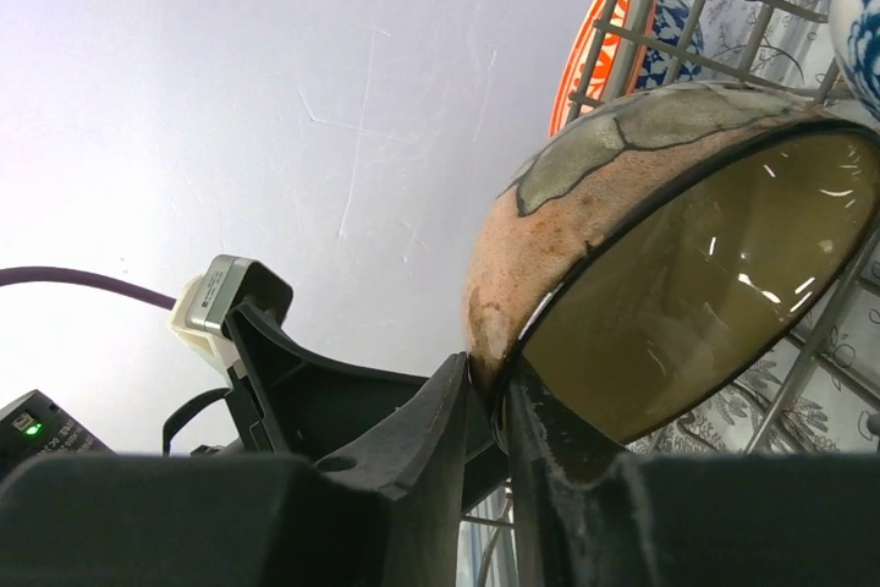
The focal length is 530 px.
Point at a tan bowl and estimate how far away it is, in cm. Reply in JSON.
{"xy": [672, 231], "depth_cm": 18.4}
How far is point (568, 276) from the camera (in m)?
0.108
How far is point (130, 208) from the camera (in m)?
0.483
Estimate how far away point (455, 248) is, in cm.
51.7
